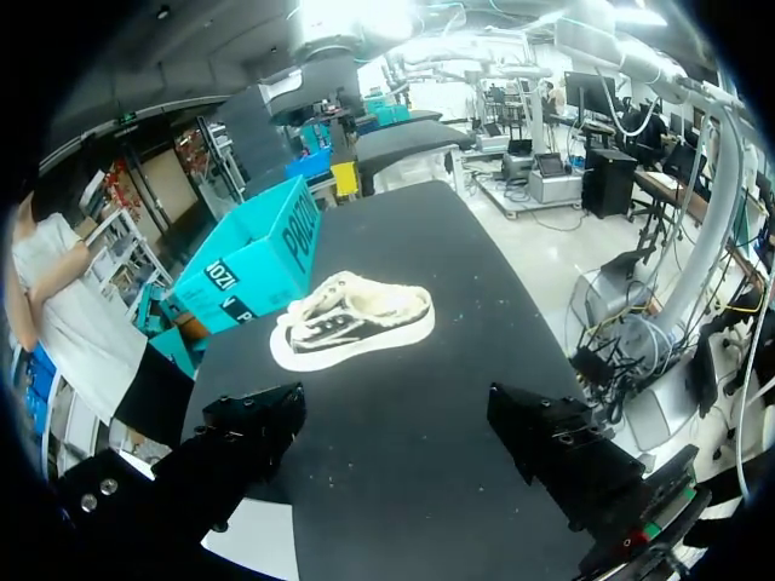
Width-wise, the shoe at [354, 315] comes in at 0.119 m.
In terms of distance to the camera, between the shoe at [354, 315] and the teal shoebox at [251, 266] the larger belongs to the teal shoebox.
